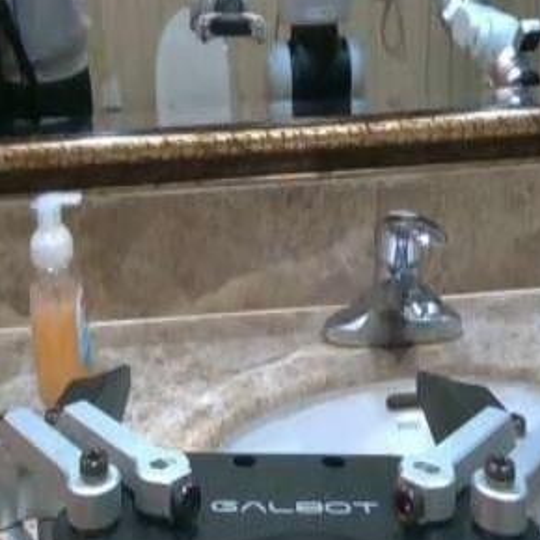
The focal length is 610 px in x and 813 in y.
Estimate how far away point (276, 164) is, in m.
0.705
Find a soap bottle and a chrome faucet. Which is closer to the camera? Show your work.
Soap bottle: at (58, 300), depth: about 55.9 cm
Chrome faucet: at (395, 283), depth: about 65.2 cm
Compare the depths: 55.9 < 65.2
Closer: soap bottle
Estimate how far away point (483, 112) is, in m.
0.688
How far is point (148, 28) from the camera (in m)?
2.478
